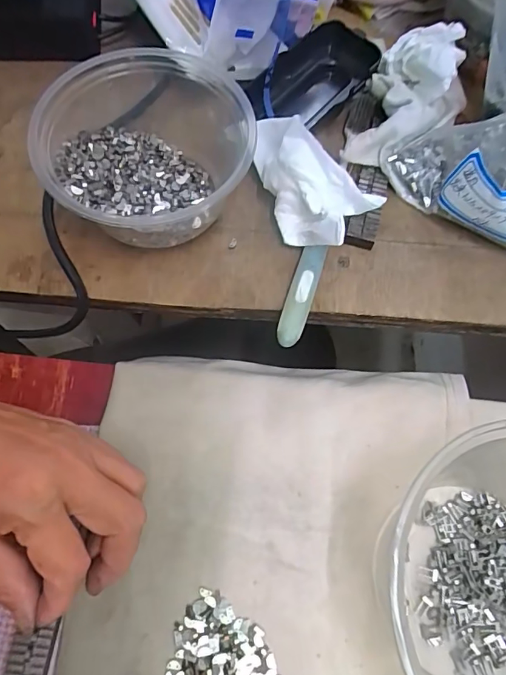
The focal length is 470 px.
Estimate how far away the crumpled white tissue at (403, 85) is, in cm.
28.5
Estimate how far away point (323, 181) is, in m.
0.248
